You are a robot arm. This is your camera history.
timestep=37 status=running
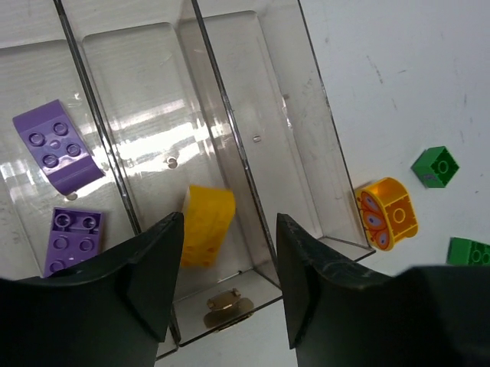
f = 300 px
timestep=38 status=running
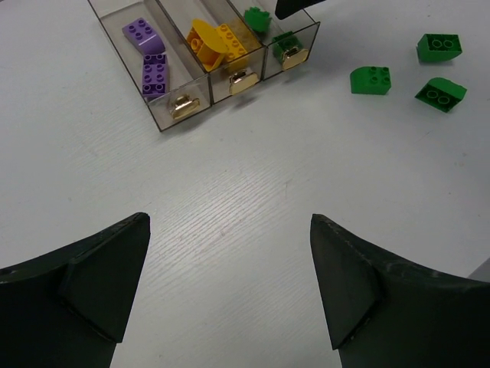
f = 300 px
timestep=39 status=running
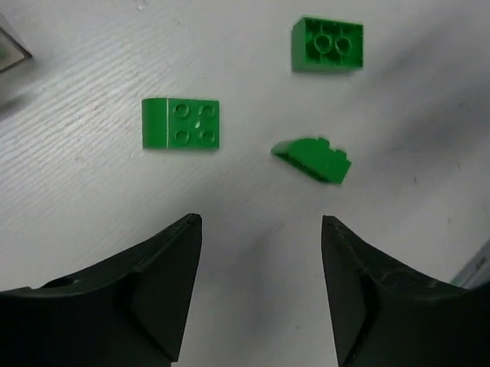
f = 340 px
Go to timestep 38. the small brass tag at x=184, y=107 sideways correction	0.06 meters to the left.
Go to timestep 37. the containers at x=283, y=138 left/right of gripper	Right.
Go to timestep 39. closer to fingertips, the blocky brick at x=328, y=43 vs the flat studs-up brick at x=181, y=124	The flat studs-up brick.
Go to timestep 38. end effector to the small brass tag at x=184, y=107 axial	0.22 meters.
